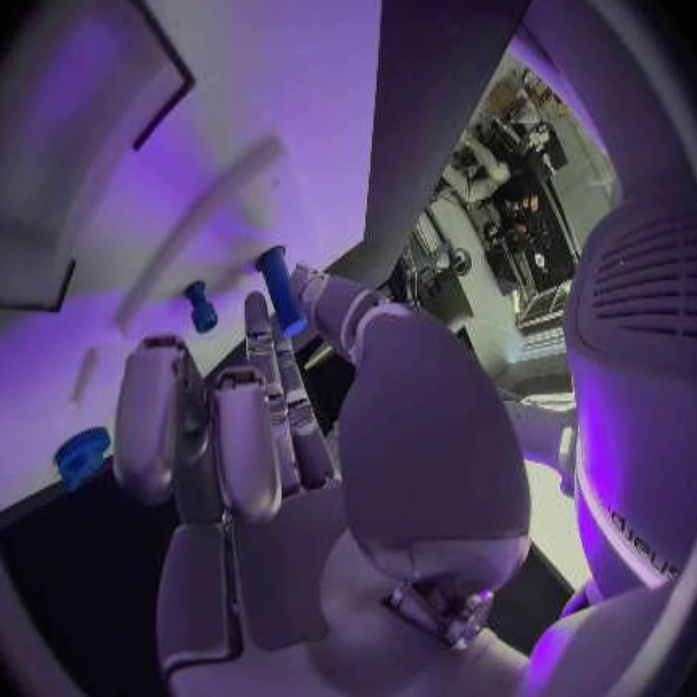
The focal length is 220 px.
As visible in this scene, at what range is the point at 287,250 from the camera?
0.148 m

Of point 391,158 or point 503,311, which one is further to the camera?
point 503,311

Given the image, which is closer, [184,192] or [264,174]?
[184,192]

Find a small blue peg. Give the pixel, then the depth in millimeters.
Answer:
(279, 288), 122 millimeters

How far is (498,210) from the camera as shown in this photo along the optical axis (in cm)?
206.4

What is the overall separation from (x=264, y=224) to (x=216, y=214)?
34 mm

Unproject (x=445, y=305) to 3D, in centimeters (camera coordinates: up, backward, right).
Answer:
(25.6, -147.3, 70.0)

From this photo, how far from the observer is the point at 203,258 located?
9.1 cm

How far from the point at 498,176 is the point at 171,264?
2.615m

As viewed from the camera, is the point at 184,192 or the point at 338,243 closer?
the point at 184,192

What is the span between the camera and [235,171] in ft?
0.228

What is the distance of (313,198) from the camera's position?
12.1 cm

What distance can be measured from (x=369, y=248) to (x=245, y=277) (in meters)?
0.194

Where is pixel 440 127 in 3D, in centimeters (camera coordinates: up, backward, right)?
(14.0, -13.0, 7.3)

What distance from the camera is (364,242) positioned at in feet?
0.823

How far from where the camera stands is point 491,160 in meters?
1.580

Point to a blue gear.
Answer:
(82,454)

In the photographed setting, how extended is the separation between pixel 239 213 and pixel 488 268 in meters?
3.557

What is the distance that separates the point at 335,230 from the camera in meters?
0.178
